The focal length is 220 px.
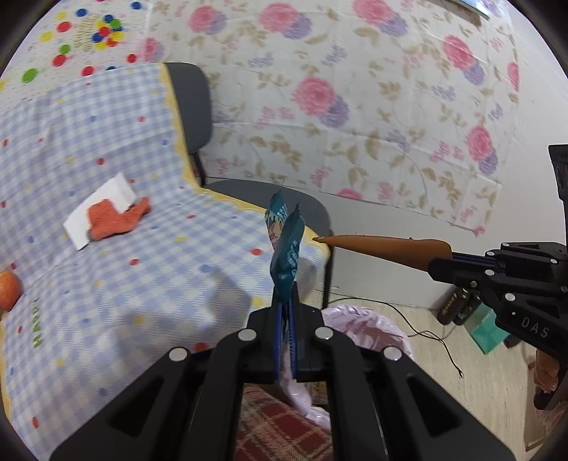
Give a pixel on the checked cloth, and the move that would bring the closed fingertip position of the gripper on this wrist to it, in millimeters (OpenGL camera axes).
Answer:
[117, 270], offset (-225, -7, -103)

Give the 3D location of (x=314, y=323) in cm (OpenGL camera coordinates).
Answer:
(1.3, -3.5, -8.6)

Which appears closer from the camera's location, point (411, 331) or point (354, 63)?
point (354, 63)

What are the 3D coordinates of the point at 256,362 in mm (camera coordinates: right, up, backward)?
(-9, -43, -68)

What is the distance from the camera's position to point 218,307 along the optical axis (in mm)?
217

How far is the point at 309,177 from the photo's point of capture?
61.0 cm

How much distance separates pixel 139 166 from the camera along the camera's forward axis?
15.08 inches

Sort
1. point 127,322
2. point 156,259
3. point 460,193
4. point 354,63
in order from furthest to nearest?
point 460,193
point 354,63
point 156,259
point 127,322

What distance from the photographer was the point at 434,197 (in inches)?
20.73

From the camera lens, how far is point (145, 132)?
367 mm

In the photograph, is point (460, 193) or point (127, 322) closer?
point (127, 322)

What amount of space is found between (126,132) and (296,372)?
0.506 m

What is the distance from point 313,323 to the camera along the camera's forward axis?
3.39 inches

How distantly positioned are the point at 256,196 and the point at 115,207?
0.280 m

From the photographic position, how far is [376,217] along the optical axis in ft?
2.031

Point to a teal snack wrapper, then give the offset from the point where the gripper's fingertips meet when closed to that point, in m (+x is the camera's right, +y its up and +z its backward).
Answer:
[286, 245], offset (0.002, 0.032, 0.035)

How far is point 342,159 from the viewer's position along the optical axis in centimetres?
55.5

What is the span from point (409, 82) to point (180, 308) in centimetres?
66.2

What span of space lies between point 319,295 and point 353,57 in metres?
0.818
